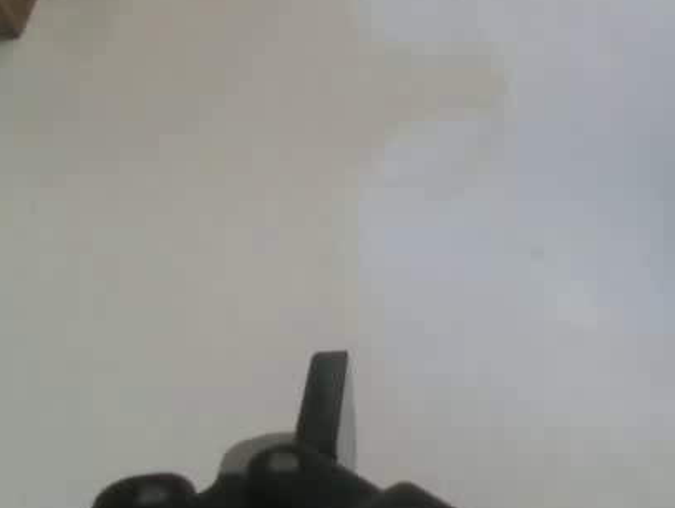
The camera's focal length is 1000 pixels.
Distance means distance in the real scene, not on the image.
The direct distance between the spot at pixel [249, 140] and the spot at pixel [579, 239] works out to 18.0cm.
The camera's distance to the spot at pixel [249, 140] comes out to 52.4cm.
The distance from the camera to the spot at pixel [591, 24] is 55.5cm.
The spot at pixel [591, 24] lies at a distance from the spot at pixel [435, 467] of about 26.0cm.
